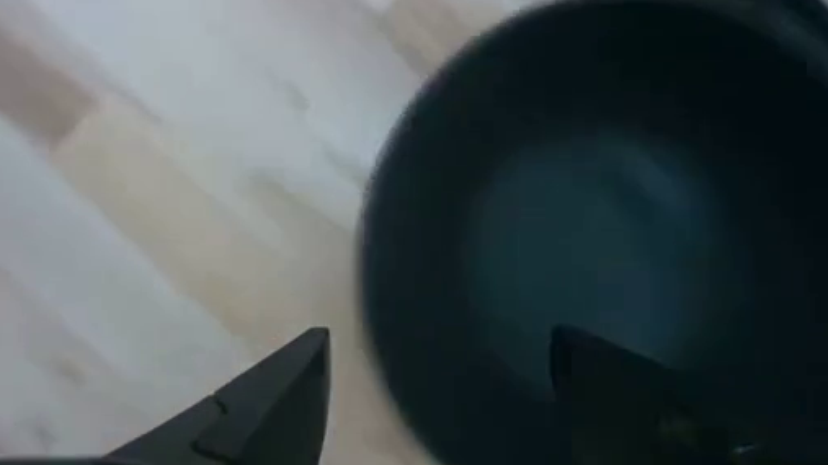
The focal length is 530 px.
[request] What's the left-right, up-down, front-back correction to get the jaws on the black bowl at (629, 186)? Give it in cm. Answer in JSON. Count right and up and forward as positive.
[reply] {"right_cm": 7.3, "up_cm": 1.3, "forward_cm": 8.7}
